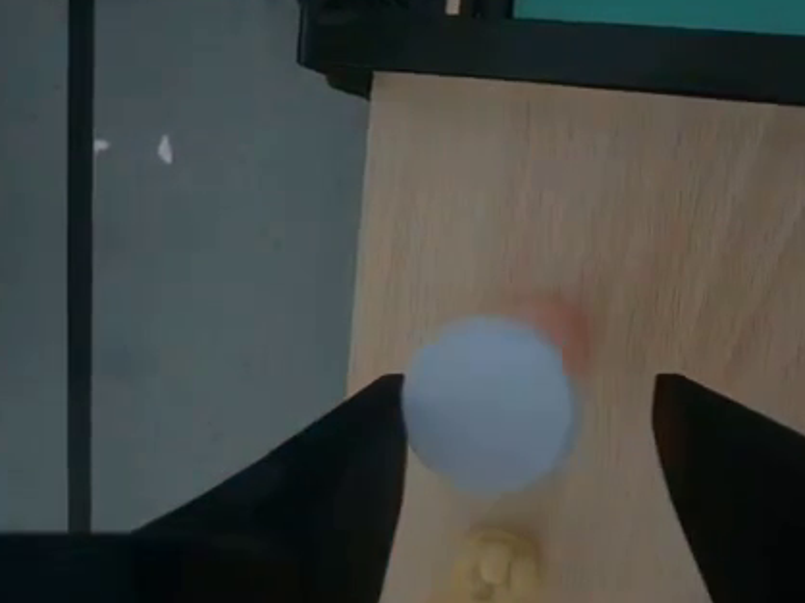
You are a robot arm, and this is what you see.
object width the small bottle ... 2.5 centimetres
